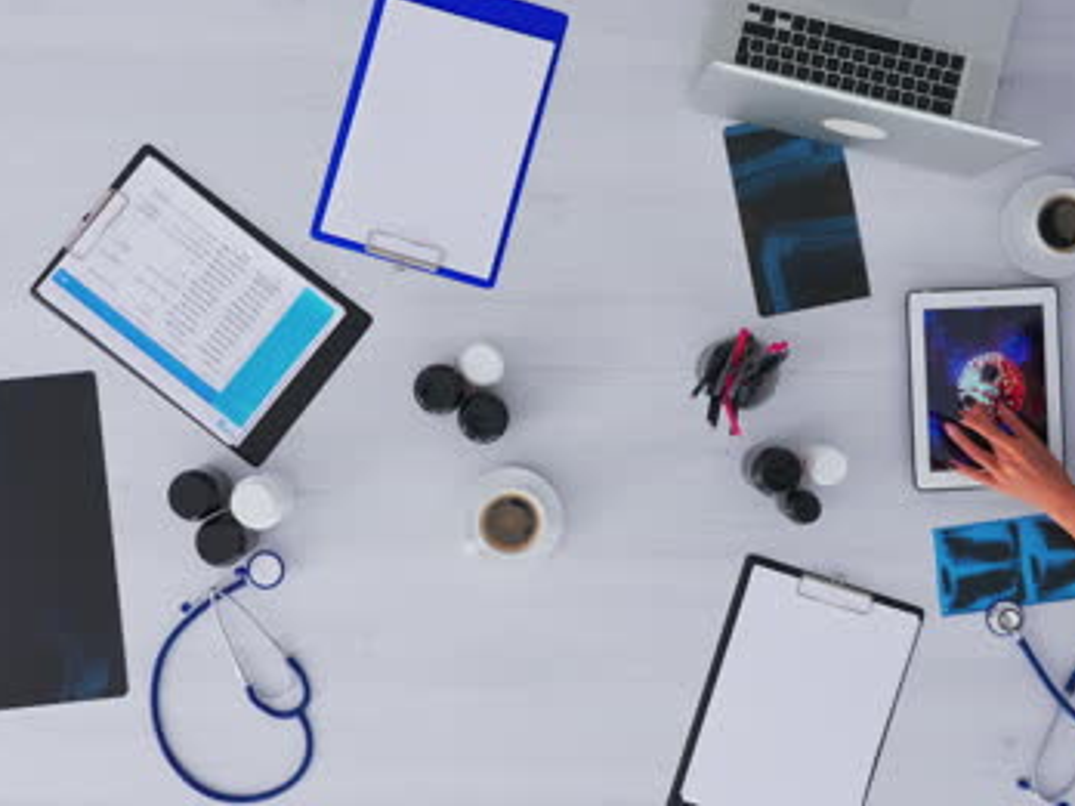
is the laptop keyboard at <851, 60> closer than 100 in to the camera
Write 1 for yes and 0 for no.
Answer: 1
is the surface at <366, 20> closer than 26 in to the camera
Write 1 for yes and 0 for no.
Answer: 0
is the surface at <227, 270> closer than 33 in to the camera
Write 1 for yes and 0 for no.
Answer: 0
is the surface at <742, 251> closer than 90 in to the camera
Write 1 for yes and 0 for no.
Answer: 1
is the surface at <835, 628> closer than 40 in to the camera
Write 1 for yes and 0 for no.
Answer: 0
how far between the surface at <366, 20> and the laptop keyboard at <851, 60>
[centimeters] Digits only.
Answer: 56.9
